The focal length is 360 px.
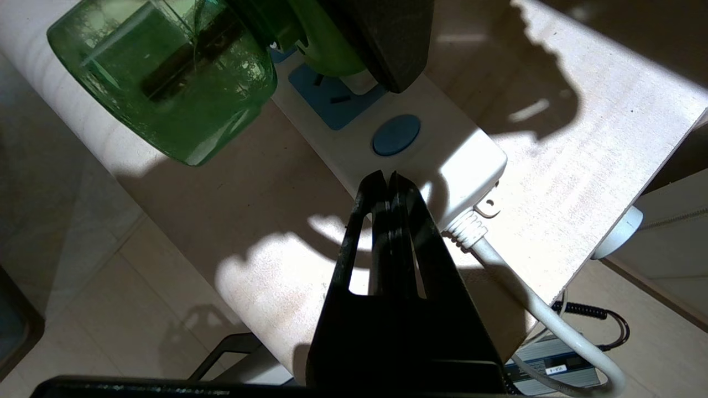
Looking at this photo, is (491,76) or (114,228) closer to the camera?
(491,76)

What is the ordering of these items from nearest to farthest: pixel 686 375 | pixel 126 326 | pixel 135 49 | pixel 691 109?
pixel 135 49
pixel 691 109
pixel 686 375
pixel 126 326

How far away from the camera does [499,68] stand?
0.508 feet

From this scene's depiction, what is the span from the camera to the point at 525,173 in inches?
5.69

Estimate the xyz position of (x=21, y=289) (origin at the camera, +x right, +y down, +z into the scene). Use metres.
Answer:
(-1.076, 0.293, 1.163)

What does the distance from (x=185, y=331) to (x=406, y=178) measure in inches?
41.31

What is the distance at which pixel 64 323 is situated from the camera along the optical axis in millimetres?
1096

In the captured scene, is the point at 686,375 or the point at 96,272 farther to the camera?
the point at 96,272

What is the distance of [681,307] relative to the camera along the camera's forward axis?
0.710m

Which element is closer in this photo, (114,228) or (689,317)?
(689,317)

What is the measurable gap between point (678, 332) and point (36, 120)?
1.919 metres

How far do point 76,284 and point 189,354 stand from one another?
46.1 centimetres

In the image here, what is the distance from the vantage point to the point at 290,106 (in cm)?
14.6

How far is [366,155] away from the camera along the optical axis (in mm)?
135

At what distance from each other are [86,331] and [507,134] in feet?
4.373

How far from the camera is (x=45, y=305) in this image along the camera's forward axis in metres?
1.127

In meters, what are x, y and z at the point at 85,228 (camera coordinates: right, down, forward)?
(-0.849, 0.093, 1.130)

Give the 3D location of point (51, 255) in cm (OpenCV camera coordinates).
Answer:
(-97.6, 18.1, 115.4)

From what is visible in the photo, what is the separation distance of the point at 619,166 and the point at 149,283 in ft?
3.803

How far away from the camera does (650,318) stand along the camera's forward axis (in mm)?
728

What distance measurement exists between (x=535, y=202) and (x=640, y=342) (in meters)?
0.817

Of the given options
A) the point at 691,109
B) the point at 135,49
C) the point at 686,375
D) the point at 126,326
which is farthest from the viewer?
the point at 126,326

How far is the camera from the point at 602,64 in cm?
14.8
